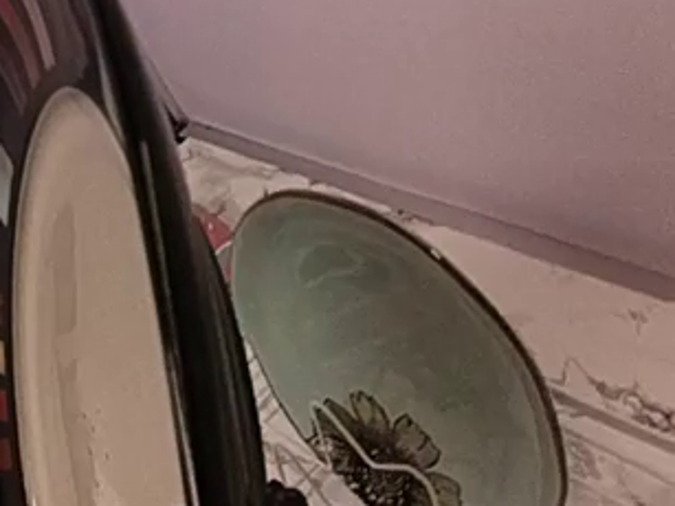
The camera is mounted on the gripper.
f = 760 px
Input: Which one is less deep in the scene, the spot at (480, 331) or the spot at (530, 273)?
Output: spot at (480, 331)
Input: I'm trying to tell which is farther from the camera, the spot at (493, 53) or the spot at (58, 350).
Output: spot at (493, 53)
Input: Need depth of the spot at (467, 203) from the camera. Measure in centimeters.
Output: 54.2
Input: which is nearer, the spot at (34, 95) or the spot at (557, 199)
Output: spot at (34, 95)
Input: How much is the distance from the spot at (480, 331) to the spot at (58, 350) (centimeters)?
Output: 14.2
